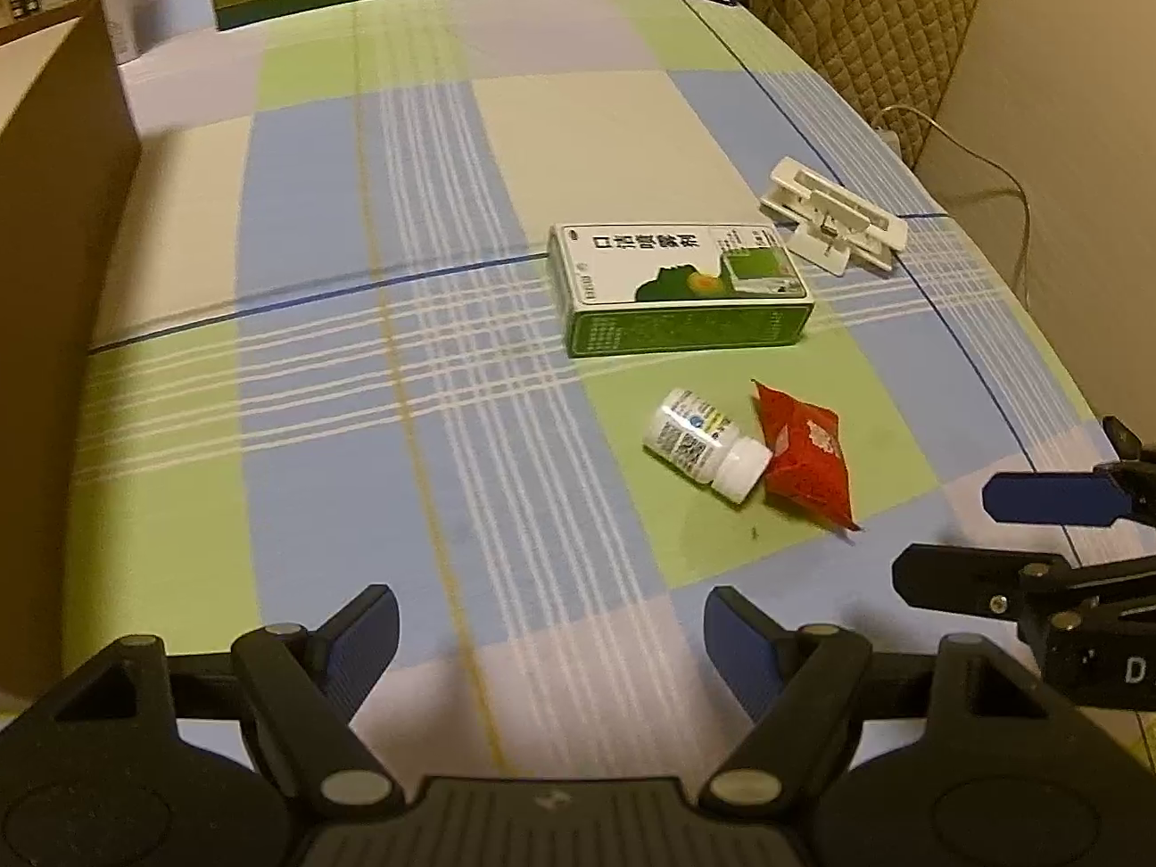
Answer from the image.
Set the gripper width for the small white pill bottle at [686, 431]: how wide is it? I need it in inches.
1.0 in
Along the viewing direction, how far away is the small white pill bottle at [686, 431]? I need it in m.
0.236 m
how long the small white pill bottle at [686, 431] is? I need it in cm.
4.5 cm
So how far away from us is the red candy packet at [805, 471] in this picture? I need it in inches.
9.0 in
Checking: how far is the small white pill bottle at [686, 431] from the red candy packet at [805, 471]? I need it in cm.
4.7 cm
